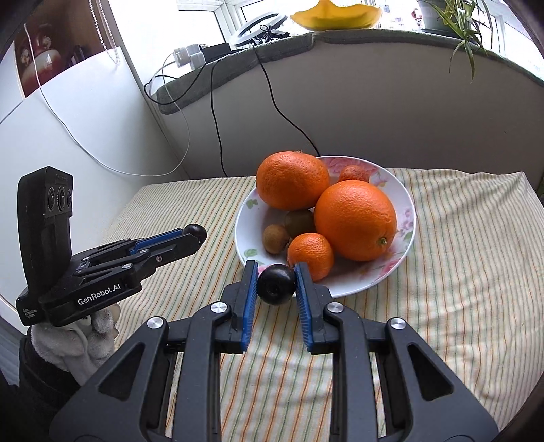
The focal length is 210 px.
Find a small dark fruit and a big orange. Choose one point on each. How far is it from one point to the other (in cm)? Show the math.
Small dark fruit: pixel (276, 283), depth ≈ 10.6 cm
Big orange: pixel (354, 214), depth ≈ 13.8 cm
Offset across the image ≈ 6.5 cm
Depth offset = 13.8 - 10.6 = 3.2 cm
Distance = sqrt(offset across the image^2 + depth offset^2) = sqrt(6.5^2 + 3.2^2) = 7.2 cm
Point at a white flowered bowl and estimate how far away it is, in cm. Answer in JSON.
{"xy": [348, 276], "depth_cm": 15.0}
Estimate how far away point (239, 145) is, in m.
0.486
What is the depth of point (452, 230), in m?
0.159
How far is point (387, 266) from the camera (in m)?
0.137
